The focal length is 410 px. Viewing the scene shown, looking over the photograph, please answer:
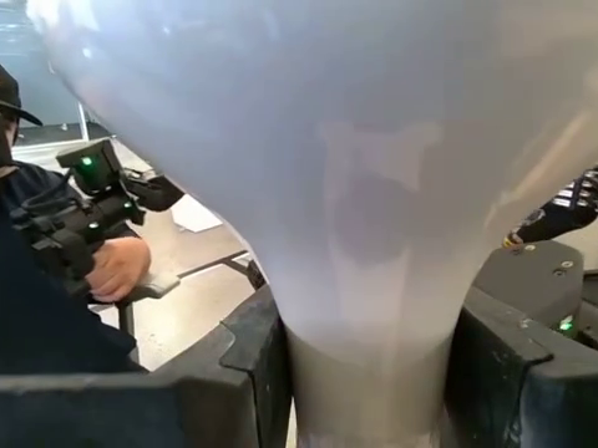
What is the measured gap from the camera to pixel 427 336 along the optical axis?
0.236ft

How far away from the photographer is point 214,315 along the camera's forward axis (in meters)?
2.22

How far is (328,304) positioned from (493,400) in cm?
3.3

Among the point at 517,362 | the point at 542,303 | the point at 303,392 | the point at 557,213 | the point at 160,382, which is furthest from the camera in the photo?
the point at 557,213

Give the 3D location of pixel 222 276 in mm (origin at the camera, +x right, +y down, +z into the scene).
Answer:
(-488, 340, 2627)

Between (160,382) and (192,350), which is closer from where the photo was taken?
(160,382)

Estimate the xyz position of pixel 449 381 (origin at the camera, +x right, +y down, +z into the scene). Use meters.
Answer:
(0.032, 0.034, 0.084)

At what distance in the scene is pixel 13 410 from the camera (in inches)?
1.45

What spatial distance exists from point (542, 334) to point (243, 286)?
2488 mm

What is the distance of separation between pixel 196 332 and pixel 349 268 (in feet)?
7.06

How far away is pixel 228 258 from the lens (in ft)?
9.35

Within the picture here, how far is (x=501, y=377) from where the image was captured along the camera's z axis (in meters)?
0.06

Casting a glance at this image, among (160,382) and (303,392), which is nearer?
(160,382)

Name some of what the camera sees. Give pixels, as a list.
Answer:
- person [1,299]

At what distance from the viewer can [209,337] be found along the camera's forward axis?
6.9 centimetres

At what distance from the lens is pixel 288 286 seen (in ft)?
0.23

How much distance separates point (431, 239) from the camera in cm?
6.1

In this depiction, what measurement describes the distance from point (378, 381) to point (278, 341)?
2.0 cm
